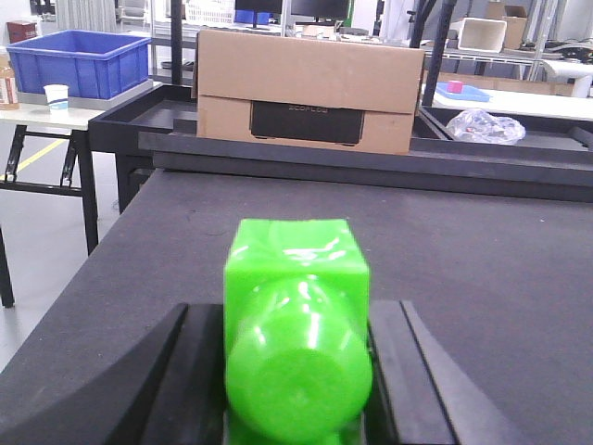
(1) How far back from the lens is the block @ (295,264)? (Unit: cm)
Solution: Estimated at 9.5 centimeters.
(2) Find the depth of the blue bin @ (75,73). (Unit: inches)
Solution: It's 57.1 inches away.
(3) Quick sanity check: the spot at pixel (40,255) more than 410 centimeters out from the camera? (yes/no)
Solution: No.
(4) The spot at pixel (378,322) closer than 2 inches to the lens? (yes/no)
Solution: No.
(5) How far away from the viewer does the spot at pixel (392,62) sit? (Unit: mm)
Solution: Approximately 930 millimeters.
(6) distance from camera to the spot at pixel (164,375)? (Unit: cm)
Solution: Looks like 8.5 centimeters.
